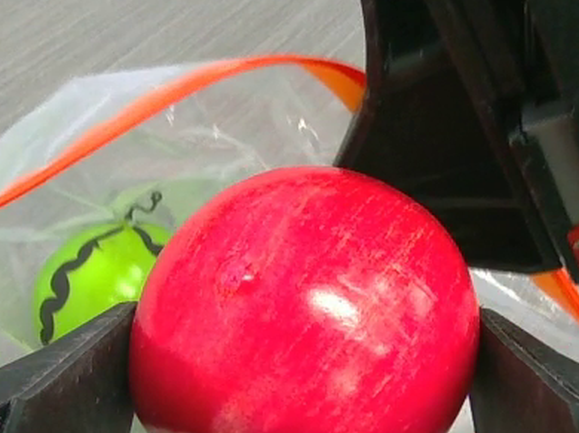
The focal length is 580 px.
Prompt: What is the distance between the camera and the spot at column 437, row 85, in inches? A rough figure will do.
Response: 5 in

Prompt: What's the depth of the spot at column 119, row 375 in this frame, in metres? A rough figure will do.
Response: 0.13 m

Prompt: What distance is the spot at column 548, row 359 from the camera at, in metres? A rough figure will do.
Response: 0.10 m

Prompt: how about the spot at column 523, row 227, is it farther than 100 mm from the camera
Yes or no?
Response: yes

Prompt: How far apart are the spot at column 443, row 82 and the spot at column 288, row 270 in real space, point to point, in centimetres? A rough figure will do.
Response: 5 cm

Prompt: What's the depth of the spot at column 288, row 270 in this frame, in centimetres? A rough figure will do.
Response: 11 cm

